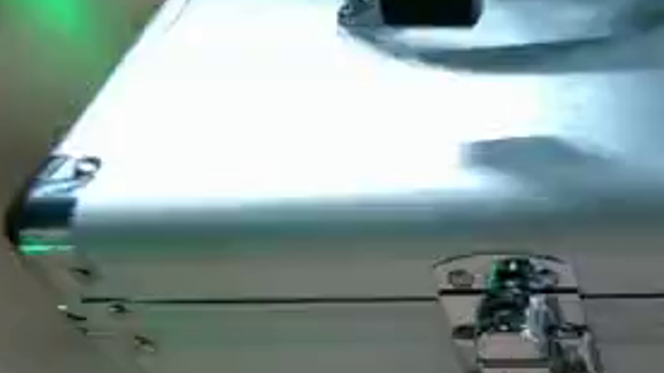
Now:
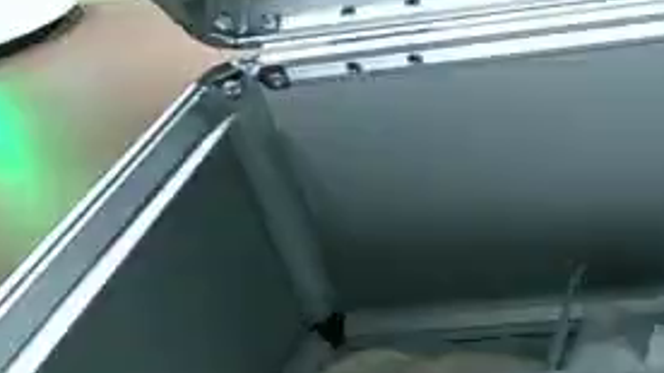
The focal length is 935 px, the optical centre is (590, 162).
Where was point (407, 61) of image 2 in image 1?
out of view
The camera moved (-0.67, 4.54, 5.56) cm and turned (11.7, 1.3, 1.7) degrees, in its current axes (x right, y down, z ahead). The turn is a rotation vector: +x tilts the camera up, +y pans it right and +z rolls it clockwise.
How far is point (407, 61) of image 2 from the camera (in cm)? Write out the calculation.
In image 1: out of view, so can't triangulate
Depth ≈ 29.4 cm
